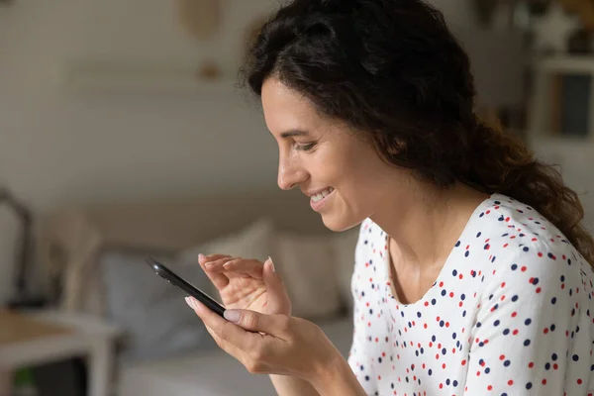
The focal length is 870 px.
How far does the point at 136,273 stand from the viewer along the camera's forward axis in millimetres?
2803

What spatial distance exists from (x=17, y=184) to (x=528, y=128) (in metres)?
2.87

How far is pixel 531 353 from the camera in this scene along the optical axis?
91 centimetres

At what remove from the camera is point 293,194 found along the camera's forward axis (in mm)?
3664

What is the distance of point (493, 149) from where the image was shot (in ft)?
3.71

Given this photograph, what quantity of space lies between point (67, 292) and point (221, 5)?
129 centimetres

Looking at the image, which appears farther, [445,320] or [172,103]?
[172,103]

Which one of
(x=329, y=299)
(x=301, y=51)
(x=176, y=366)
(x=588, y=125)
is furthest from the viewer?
(x=588, y=125)

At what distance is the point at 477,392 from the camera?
954mm

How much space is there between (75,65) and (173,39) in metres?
0.42

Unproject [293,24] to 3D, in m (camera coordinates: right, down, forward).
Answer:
(0.00, -0.21, 1.03)

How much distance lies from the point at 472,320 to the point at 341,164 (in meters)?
0.24

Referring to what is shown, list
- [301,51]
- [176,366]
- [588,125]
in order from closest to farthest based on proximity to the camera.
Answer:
[301,51] → [176,366] → [588,125]

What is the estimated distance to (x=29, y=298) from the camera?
9.47 ft

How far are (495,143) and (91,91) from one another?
215cm

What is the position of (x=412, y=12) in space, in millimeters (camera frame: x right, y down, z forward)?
(134, -215, 1003)

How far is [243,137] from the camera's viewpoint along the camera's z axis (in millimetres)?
3531

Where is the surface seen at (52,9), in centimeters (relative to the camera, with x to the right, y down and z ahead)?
(-82, -63, 290)

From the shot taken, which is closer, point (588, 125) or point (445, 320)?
point (445, 320)

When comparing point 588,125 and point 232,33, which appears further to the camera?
point 588,125

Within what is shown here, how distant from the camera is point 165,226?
10.2 ft

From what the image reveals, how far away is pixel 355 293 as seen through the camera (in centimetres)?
132

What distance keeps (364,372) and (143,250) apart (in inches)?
71.2
